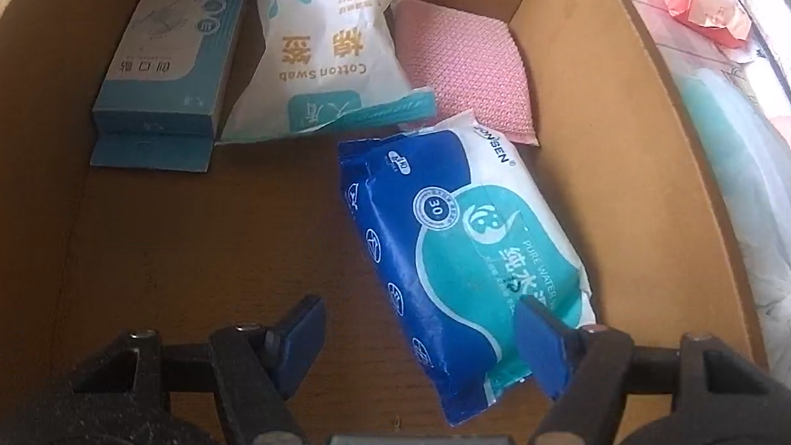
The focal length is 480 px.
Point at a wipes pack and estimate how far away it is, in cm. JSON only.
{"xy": [460, 255], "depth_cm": 20.0}
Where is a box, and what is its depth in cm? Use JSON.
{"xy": [18, 115], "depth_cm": 13.4}
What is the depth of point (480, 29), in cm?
29.8
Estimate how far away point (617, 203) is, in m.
0.216
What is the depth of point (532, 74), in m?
0.299
